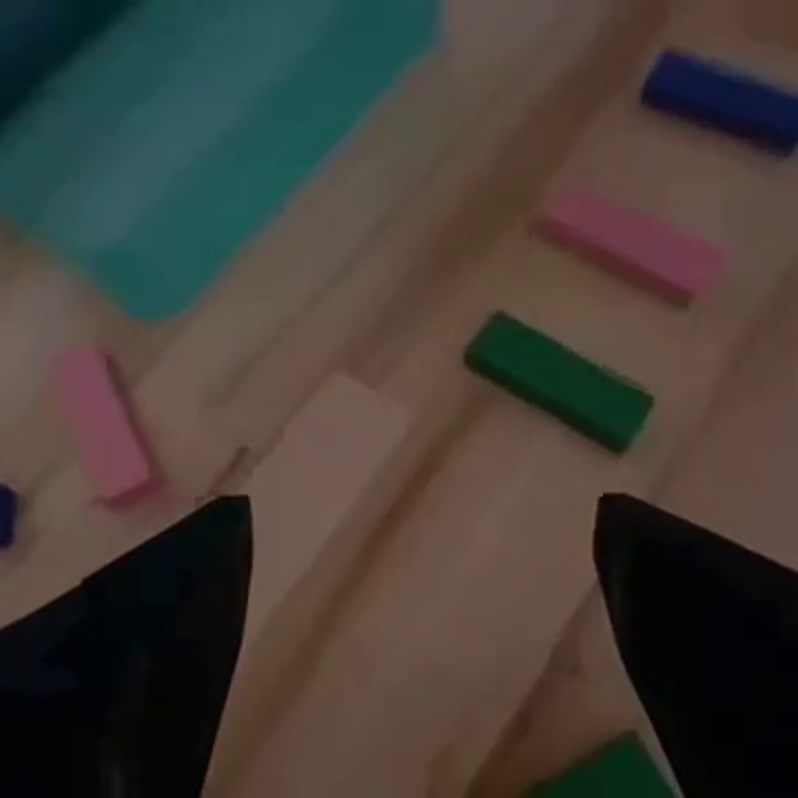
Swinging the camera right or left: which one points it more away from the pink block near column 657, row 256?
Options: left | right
left

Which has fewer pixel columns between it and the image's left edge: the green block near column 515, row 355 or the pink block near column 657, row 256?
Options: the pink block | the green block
the green block

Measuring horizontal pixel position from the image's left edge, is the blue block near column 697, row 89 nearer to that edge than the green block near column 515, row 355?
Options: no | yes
no

